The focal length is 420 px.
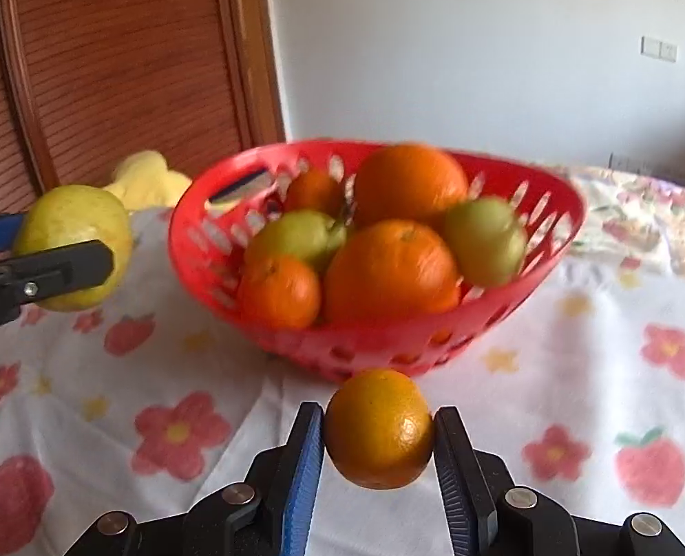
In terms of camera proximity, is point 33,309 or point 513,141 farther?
point 513,141

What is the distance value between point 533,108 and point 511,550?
2054 mm

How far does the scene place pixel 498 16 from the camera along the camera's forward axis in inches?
60.96

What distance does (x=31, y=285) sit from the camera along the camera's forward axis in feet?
0.405

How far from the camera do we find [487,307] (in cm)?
15.8

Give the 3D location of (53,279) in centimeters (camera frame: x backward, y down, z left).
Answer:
(-13.2, -0.1, 10.8)

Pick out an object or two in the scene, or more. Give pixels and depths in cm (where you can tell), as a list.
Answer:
- red basket [554, 235]
- bed [630, 400]: 20.3 cm

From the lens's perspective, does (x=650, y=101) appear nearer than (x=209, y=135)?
No

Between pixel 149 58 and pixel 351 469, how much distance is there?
114.6 centimetres

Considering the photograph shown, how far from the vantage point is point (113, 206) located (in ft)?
0.544

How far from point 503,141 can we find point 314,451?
6.816 feet

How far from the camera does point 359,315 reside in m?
0.212

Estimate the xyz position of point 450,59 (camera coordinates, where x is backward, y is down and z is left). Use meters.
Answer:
(-1.776, -1.045, -0.489)

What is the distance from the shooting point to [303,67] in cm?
213.5

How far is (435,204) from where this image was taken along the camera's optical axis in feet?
0.835

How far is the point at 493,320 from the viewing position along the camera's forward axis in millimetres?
179

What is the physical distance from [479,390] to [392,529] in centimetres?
9.8

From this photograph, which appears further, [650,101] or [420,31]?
[420,31]
